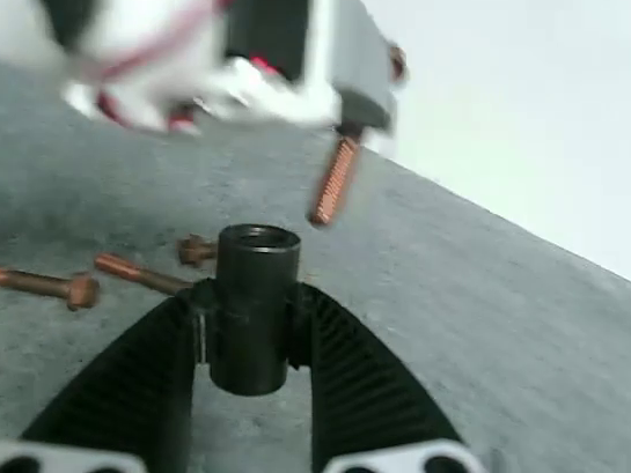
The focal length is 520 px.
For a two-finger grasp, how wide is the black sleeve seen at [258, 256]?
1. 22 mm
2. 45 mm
1
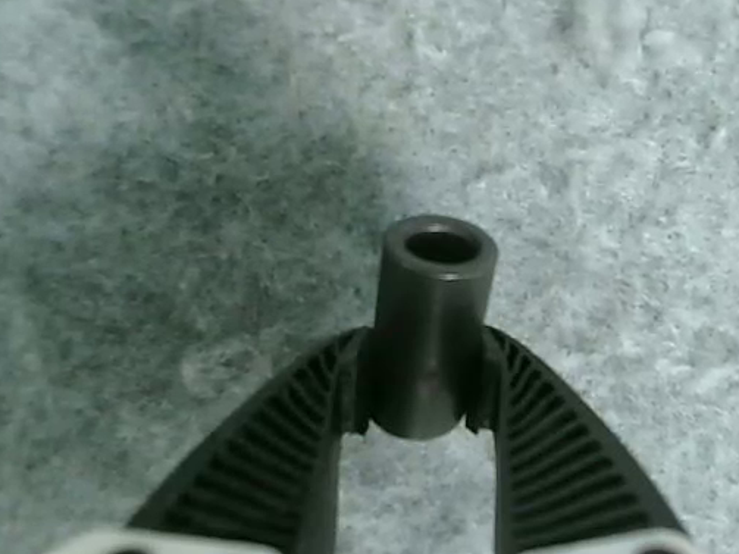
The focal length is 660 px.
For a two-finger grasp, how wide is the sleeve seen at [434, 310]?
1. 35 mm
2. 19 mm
2
